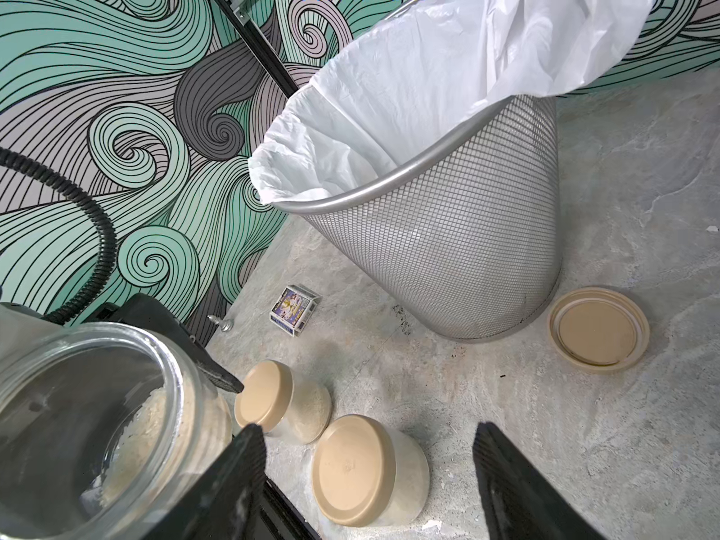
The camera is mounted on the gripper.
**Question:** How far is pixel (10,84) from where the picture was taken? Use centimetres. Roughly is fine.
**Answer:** 51 cm

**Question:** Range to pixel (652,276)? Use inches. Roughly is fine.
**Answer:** 13 in

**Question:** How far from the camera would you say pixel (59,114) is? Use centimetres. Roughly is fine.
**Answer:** 55 cm

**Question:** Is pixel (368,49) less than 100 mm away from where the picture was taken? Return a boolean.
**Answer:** false

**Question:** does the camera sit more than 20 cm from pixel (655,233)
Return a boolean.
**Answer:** true

